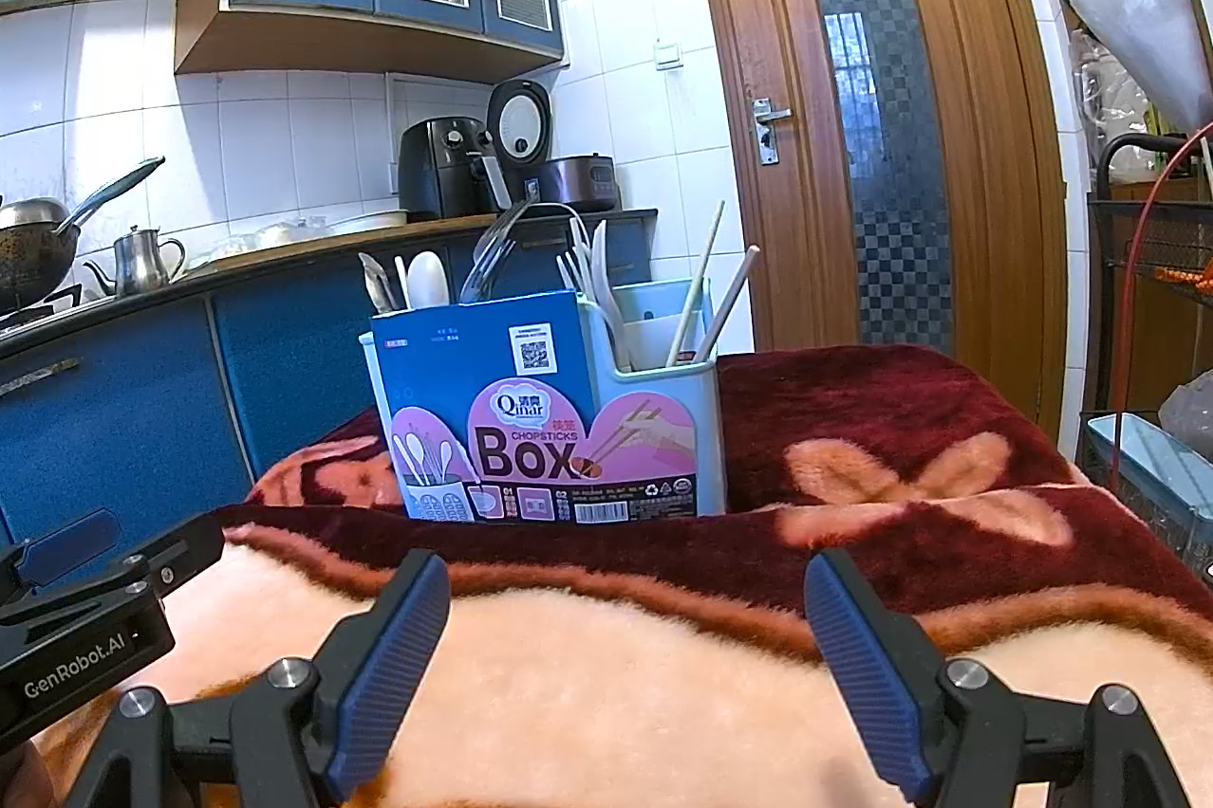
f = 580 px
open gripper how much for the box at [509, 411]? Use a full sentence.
The box at [509, 411] is roughly 115 mm across.
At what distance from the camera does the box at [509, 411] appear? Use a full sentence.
From where the picture was taken, the box at [509, 411] is about 279 mm away.
